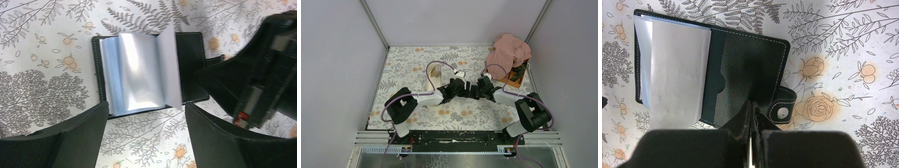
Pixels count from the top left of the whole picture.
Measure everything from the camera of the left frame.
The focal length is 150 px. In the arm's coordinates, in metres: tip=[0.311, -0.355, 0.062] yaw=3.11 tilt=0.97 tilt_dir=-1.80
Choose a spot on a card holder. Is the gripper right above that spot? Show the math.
Card holder: at (189, 55)
Where the gripper would land: (138, 102)
Offset right in the picture ≈ 0.078 m
Offset up in the picture ≈ 0.067 m
Picture right, in the arm's axes = (cos(yaw), sin(yaw)) = (cos(3.11), sin(3.11)) = (-1.000, 0.032)
Picture up, in the arm's axes = (-sin(yaw), cos(yaw)) = (-0.032, -1.000)
Move = offset right × picture right + offset up × picture up = 0.078 × (-1.000, 0.032) + 0.067 × (-0.032, -1.000) = (-0.080, -0.065) m
Target = tip + move = (0.311, -0.355) + (-0.080, -0.065) = (0.231, -0.420) m
Length of the move = √((-0.080)² + (-0.065)²) = 0.103 m
Lined up (within 0.02 m)? 0.103 ≥ 0.02, so no
